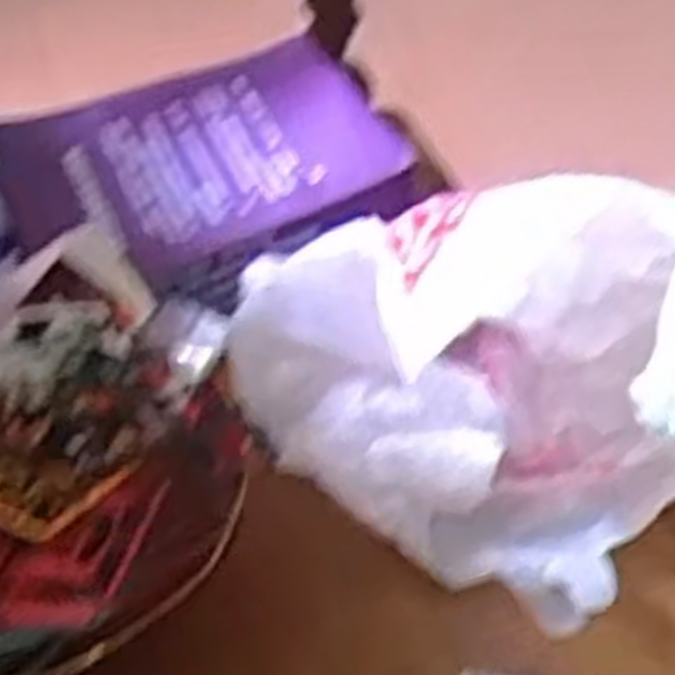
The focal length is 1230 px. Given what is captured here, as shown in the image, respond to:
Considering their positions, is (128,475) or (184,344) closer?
(128,475)

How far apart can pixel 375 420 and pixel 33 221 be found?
0.352m

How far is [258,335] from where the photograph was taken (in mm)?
773

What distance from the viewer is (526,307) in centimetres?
62.1

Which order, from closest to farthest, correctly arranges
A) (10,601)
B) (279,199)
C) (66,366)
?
(10,601), (66,366), (279,199)

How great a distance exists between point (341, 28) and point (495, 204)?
0.441m

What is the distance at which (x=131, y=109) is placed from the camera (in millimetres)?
966

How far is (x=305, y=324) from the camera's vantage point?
0.775m

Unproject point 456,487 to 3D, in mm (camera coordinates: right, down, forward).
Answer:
(69, 86, 701)

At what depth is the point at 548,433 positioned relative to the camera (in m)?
0.746

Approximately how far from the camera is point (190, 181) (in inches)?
36.36

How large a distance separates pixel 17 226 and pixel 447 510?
42.9 cm

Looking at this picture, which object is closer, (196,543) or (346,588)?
(196,543)

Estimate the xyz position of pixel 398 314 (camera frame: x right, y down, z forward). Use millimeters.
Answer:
(34, -12, 681)

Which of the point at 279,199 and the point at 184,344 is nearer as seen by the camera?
the point at 184,344

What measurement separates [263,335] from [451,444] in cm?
14.4

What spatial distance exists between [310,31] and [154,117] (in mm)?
154

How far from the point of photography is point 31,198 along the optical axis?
94.1 centimetres

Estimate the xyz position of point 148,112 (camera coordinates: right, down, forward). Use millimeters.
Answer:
(-148, -175, 970)

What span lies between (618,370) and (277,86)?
0.426 metres

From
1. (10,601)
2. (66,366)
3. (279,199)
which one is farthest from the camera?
(279,199)

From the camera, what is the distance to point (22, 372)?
0.651 metres

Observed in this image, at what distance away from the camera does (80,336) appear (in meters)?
0.678
